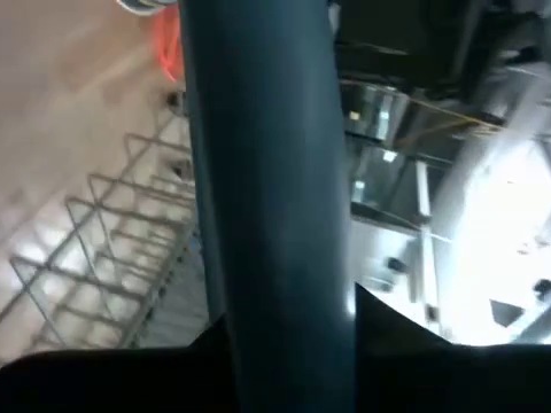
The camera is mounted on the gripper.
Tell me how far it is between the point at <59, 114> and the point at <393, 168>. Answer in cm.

438.5 cm

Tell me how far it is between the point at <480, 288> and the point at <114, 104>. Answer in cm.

382.0 cm

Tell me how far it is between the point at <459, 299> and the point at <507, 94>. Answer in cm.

200.0 cm

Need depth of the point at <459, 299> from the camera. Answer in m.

3.657 m

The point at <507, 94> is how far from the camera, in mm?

3500 mm

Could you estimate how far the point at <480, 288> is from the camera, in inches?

137.5 in

